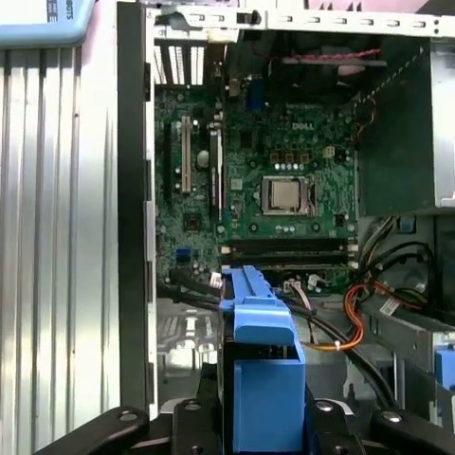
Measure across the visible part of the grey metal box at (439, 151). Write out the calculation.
True span ≈ 14.2 cm
Edge pixels: (435, 44), (442, 211)
Apparent span = √((442 − 435)² + (211 − 44)²) = 167 px
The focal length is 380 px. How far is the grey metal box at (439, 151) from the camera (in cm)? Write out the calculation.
Depth = focal length × true span ÷ apparent span = 380 × 14.2 ÷ 167 = 32.3 cm
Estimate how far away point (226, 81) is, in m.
0.416
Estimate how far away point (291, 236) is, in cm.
44.3
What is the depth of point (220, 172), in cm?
36.8
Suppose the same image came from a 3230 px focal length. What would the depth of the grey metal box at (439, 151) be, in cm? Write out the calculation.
Depth = focal length × true span ÷ apparent span = 3230 × 14.2 ÷ 167 = 274.6 cm
